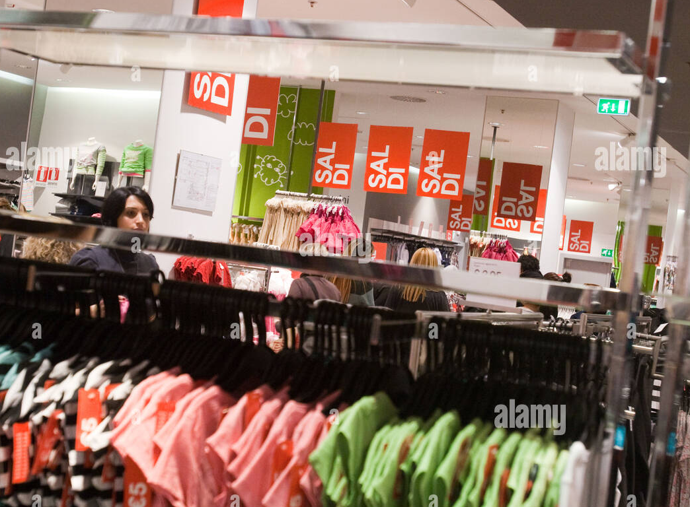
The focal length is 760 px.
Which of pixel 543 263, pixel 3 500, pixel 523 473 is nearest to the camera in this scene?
pixel 523 473

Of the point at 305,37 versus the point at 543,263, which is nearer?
the point at 305,37

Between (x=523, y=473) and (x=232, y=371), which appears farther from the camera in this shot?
(x=232, y=371)

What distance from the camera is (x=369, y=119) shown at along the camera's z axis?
15112mm

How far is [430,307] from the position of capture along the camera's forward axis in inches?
230

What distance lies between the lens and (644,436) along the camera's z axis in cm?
252

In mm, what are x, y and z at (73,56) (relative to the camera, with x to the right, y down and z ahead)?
(-869, -630, 2435)

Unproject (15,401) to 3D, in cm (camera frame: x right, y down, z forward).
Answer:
(-79, 36, 181)

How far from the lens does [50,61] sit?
2.54 m

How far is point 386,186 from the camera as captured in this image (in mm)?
10126

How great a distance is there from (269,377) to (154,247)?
42 cm

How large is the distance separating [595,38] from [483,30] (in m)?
0.22

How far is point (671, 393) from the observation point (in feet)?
5.76

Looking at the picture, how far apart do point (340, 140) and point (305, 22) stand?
8.79 meters

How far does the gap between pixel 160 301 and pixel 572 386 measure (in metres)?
1.07

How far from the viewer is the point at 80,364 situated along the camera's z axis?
1.91 metres

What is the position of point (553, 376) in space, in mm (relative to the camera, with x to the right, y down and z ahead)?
(501, 296, 1823)

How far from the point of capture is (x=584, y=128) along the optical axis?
46.0ft

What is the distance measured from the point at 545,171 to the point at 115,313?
13414 mm

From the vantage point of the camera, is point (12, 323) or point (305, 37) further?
point (12, 323)

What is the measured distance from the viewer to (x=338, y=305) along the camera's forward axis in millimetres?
1887

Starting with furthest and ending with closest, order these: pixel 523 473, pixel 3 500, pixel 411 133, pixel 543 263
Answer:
pixel 543 263 > pixel 411 133 > pixel 3 500 > pixel 523 473

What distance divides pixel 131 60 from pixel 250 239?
6851mm
